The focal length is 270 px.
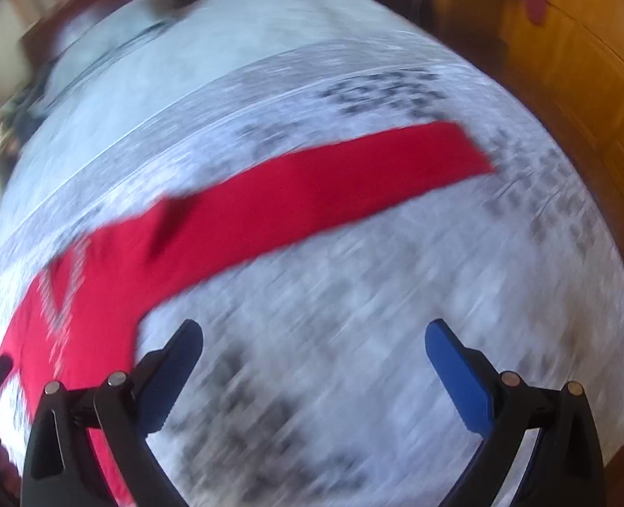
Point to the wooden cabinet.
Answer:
(577, 69)

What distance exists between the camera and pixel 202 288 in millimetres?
261

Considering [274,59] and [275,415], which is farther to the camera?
[274,59]

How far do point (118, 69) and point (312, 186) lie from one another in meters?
0.99

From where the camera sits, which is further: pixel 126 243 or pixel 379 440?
pixel 126 243

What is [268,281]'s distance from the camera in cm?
24.4

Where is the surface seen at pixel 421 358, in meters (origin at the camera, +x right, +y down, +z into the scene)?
(0.088, 0.085, 0.194)

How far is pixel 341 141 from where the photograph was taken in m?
0.28

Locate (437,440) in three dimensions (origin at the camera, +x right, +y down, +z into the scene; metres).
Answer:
(0.103, 0.155, 0.165)

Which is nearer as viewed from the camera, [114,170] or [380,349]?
[380,349]

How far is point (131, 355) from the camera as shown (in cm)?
24.8

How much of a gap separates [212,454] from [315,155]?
32.2 centimetres

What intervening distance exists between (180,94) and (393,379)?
1.889 ft

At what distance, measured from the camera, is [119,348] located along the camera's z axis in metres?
0.25

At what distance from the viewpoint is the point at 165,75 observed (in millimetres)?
486

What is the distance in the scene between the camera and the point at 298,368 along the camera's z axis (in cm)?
21.0

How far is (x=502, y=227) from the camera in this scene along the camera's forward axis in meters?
0.21

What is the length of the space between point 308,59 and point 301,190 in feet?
0.93
